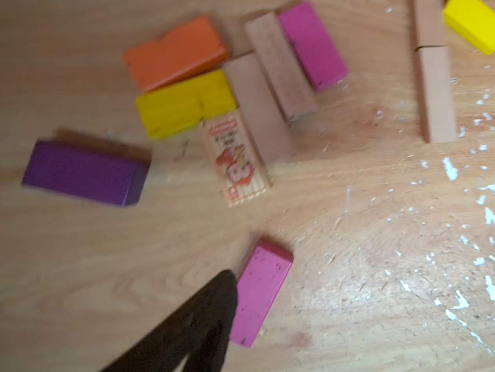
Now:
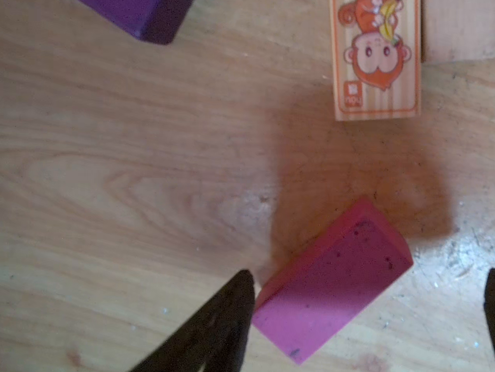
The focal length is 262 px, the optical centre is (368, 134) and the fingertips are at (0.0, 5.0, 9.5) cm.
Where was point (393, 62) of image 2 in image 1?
[248, 171]
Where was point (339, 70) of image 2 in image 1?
[224, 185]
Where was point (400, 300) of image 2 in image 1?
[303, 290]
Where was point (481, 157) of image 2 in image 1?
[316, 195]
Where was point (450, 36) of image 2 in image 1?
[270, 151]
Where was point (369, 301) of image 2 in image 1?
[276, 293]
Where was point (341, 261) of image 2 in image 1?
[253, 276]
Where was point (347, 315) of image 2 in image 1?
[266, 306]
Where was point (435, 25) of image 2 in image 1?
[262, 149]
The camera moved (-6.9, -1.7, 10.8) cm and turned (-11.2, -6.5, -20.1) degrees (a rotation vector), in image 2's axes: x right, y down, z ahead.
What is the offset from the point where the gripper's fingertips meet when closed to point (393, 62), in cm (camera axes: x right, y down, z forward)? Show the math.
Match in image 1: (248, 171)
Lens distortion: small
Corrected for the turn = (248, 171) rotated by (11.2, 6.5, 20.1) degrees = (285, 83)
Parallax in x = 285 - 393 = -108 px
Pixels from centre = 285 - 368 = -83 px
Depth = (focal length * move right - pixels from centre * move ahead) / parallax = (262 * (-6.9) - (-83) * 10.8) / (-108) = (-1807.8 - (-896.4)) / (-108) = -911.4 / (-108) = 8.4 cm
Right of the camera = (x - centre x) * depth / focal length = (393 - 368) * 8.4 / 262 = 0.8 cm
Down from the camera = (y - centre y) * depth / focal length = (62 - 134) * 8.4 / 262 = -2.3 cm
Offset = (right, down, depth) - fingertips = (0.8, -2.3, 8.4) - (0.0, 5.0, 9.5) = (0.8, -7.3, -1.1) cm
Between the fingers? no
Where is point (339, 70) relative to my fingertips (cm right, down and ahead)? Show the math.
Match in image 1: (224, 185)
Lens distortion: small
Corrected for the turn = (224, 185) rotated by (11.2, 6.5, 20.1) degrees = (261, 88)
Parallax in x = 261 - 339 = -78 px
Pixels from centre = 261 - 368 = -107 px
Depth = (focal length * move right - pixels from centre * move ahead) / parallax = (262 * (-6.9) - (-107) * 10.8) / (-78) = (-1807.8 - (-1155.6)) / (-78) = -652.2 / (-78) = 8.4 cm
Right of the camera = (x - centre x) * depth / focal length = (339 - 368) * 8.4 / 262 = -0.9 cm
Down from the camera = (y - centre y) * depth / focal length = (70 - 134) * 8.4 / 262 = -2.1 cm
Offset = (right, down, depth) - fingertips = (-0.9, -2.1, 8.4) - (0.0, 5.0, 9.5) = (-0.9, -7.1, -1.1) cm
Between the fingers? no
